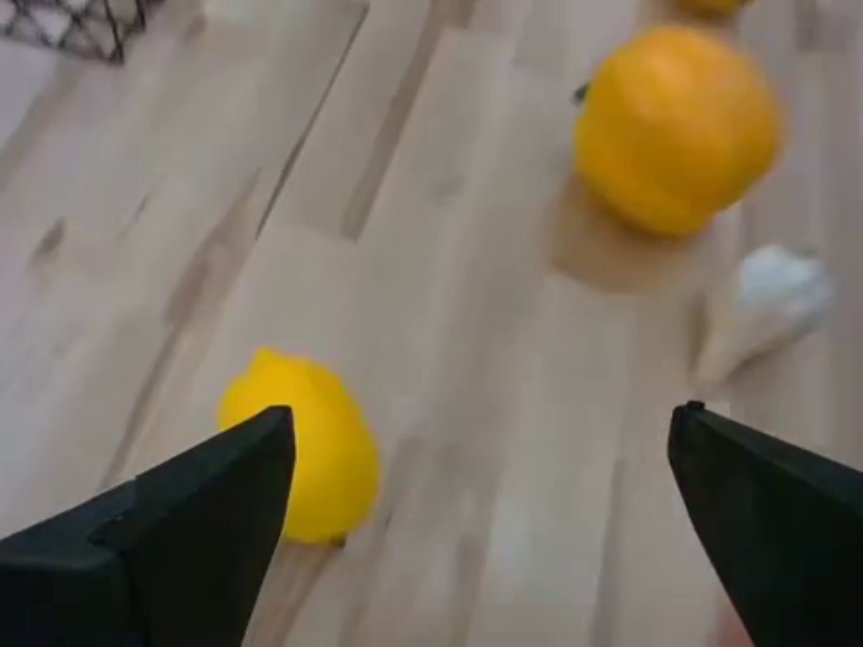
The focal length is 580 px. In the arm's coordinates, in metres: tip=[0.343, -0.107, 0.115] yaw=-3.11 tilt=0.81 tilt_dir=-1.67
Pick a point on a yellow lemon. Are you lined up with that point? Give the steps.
Yellow lemon: pixel (290, 380)
Going straight down, the gripper lands at: (419, 521)
Error right in the image ≈ -0.047 m
Error up in the image ≈ 0.039 m
Image right, in the arm's axes = (cos(yaw), sin(yaw)) = (cos(-3.11), sin(-3.11)) = (-1.000, -0.032)
Image up, in the arm's axes = (-sin(yaw), cos(yaw)) = (0.032, -1.000)
Move = error right × image right + error up × image up = -0.047 × (-1.000, -0.032) + 0.039 × (0.032, -1.000) = (0.048, -0.037) m
Target = tip + move = (0.343, -0.107) + (0.048, -0.037) = (0.391, -0.144) m
Distance to move = √(0.048² + (-0.037)²) = 0.061 m
Lined up (within 0.02 m)? 0.061 ≥ 0.02, so no
